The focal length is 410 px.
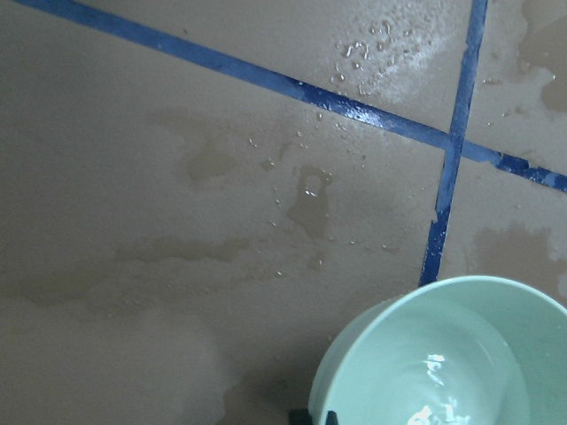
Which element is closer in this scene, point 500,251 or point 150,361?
point 150,361

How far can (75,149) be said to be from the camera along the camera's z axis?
0.625ft

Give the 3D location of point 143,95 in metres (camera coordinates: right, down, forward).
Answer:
(-0.068, -0.058, 0.199)

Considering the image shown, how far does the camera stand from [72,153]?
0.190 metres

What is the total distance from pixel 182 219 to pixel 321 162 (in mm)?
77

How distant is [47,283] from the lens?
0.184 m

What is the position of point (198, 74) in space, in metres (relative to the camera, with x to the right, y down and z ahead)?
(-0.042, -0.070, 0.206)

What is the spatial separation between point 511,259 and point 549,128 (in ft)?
0.281

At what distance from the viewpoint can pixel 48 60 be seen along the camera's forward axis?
190 mm

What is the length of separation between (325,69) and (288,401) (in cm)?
17.3

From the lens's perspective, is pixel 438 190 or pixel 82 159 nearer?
pixel 82 159

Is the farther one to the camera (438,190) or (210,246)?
(438,190)

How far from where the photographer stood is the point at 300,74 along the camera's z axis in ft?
0.714

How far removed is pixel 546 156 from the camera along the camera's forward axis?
0.250 m

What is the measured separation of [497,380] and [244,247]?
14.1 cm

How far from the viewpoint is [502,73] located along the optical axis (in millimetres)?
247

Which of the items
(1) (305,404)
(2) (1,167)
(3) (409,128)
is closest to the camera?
(2) (1,167)

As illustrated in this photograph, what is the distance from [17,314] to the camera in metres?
0.181

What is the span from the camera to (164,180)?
7.81 inches

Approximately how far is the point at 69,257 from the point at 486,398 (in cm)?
21.2

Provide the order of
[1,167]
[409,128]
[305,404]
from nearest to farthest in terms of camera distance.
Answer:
[1,167] → [305,404] → [409,128]

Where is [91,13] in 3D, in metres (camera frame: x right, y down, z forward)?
(-0.092, -0.096, 0.196)

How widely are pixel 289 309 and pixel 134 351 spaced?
0.248ft
